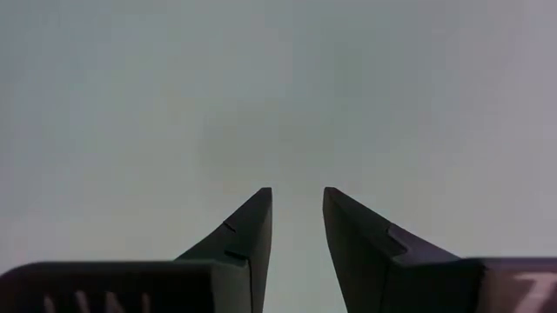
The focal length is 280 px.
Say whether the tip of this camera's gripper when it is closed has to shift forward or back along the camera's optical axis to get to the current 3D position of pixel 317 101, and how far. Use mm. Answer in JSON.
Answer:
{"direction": "forward", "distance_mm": 60}

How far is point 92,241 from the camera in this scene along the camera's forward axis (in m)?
0.199

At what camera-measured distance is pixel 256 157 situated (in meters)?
0.179

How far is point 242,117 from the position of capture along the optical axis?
0.174 metres

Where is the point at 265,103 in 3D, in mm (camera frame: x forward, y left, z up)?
(171, 7, 31)

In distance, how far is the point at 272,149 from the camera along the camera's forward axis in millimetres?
178

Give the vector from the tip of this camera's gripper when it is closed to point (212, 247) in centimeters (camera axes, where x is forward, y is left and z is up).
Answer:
(-4.6, 2.5, -0.2)

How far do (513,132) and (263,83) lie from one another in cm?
15.2

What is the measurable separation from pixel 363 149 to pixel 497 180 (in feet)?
0.283

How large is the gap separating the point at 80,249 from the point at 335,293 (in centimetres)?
18.4

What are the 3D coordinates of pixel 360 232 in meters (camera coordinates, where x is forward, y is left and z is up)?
(0.074, -0.022, -0.020)

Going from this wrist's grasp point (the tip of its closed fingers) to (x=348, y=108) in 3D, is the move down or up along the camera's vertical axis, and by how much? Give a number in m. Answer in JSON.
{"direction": "up", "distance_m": 0.047}

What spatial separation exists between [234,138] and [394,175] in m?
0.102

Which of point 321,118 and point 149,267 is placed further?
point 321,118

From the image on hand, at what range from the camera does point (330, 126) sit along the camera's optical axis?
17.3 centimetres

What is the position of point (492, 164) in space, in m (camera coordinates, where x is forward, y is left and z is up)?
(0.173, -0.132, -0.005)

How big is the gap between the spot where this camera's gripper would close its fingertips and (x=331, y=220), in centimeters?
1.6

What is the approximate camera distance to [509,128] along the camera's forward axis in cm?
16.8

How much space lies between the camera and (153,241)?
0.644 feet

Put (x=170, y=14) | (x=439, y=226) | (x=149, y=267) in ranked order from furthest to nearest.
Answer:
(x=439, y=226) → (x=170, y=14) → (x=149, y=267)

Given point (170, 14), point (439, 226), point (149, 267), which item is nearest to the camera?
point (149, 267)

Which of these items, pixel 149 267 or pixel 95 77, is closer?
pixel 149 267

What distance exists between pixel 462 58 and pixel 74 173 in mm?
251

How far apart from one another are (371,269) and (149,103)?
0.158 m

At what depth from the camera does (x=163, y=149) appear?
0.181 metres

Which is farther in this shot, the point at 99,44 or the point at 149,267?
the point at 99,44

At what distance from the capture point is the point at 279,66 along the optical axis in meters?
0.166
